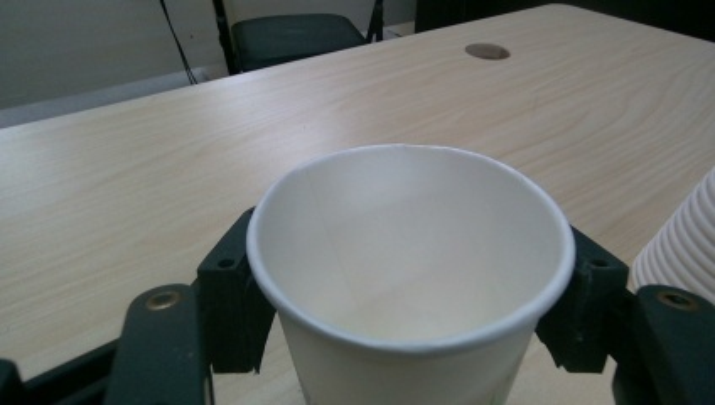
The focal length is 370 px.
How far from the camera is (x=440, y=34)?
17.21 inches

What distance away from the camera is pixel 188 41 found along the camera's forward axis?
1.191 meters

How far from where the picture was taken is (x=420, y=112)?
0.986ft

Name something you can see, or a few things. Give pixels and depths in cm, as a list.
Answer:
- cup (405, 245): 11.0 cm

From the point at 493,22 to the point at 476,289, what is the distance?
0.479 metres

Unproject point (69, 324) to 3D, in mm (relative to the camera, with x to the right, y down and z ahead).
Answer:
(-128, 54, 161)

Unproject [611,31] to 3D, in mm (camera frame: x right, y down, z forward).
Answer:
(319, -216, 456)

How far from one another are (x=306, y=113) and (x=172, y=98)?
119 millimetres

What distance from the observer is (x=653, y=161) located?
0.256m

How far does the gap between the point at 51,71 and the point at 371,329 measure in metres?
1.375

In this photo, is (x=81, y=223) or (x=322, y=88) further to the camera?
(x=322, y=88)

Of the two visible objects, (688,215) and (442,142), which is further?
(442,142)

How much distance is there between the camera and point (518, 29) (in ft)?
1.502

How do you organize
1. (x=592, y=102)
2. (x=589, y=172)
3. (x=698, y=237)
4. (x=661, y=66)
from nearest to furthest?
1. (x=698, y=237)
2. (x=589, y=172)
3. (x=592, y=102)
4. (x=661, y=66)

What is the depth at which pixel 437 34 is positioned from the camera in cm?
43.7

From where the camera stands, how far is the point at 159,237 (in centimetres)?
19.9

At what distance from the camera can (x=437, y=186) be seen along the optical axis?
9.8cm

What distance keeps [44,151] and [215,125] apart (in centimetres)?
11.5
